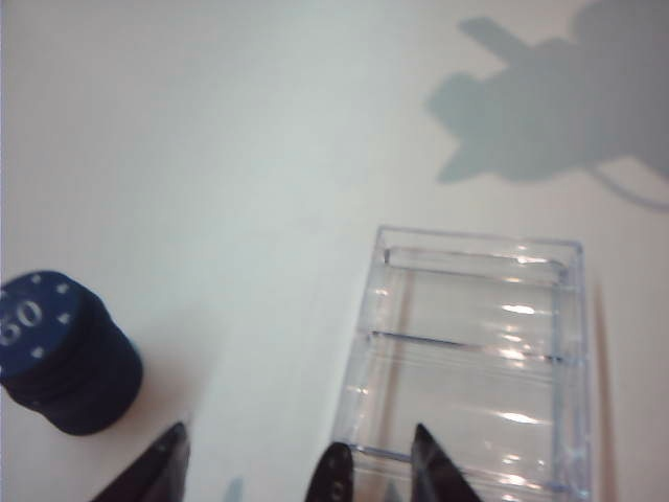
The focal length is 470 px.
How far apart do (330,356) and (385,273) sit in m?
0.043

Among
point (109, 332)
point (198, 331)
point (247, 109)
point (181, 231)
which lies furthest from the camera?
point (247, 109)

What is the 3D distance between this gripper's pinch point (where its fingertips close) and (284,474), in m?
0.082

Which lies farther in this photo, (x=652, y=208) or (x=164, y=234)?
(x=164, y=234)

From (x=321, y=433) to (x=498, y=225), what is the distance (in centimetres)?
11.6

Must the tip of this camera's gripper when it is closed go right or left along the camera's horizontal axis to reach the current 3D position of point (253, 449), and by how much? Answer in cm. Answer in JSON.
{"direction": "left", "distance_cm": 2.3}

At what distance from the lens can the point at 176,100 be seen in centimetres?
30.0

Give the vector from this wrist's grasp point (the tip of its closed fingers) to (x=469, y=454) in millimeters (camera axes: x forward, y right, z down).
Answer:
(66, 52, 30)

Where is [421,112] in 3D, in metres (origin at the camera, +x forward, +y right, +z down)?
(0.260, 0.043, -0.076)

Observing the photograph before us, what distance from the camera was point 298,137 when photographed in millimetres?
264

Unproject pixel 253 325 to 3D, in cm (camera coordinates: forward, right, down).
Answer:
(20.1, -3.8, 3.1)

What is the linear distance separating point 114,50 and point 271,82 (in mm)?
137

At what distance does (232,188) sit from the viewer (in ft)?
0.817

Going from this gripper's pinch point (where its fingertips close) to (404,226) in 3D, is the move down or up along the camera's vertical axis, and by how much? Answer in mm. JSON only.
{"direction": "up", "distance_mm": 50}

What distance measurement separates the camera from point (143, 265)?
0.750 feet

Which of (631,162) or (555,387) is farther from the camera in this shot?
(631,162)

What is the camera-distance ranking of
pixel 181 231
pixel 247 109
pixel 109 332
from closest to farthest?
pixel 109 332 < pixel 181 231 < pixel 247 109

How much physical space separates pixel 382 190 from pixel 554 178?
0.261ft

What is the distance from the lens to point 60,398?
0.157 m

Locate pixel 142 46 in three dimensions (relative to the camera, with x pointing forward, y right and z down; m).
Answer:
(0.343, -0.144, -0.148)

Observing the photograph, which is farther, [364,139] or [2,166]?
[2,166]

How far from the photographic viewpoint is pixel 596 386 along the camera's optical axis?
167 mm

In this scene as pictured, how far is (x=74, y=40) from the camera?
0.365m

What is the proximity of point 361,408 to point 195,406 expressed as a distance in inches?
2.54

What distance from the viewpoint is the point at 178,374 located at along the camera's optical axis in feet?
0.634

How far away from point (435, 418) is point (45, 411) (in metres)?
0.134

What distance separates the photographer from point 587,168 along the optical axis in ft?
0.724
